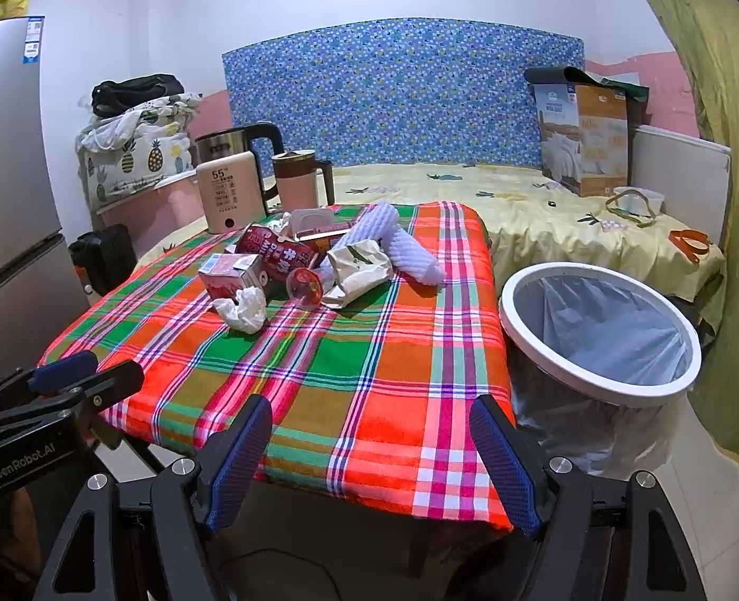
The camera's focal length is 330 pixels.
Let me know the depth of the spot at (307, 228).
The spot at (307, 228) lies at roughly 45.5 centimetres from the camera.
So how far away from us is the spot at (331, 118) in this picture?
The range from the camera to the spot at (331, 118) is 147.7 centimetres.
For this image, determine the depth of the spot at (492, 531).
The camera sees the spot at (492, 531) at a depth of 13.7 centimetres.
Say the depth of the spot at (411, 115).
From the look of it, the spot at (411, 115) is 143.1 centimetres from the camera.
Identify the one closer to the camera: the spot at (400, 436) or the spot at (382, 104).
Between the spot at (400, 436) and the spot at (382, 104), the one that comes first in depth is the spot at (400, 436).
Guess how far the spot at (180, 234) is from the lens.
In this image, the depth of the spot at (180, 234) is roughly 91.8 centimetres.
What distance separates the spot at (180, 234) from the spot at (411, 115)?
The spot at (180, 234) and the spot at (411, 115) sit about 119.8 centimetres from each other.
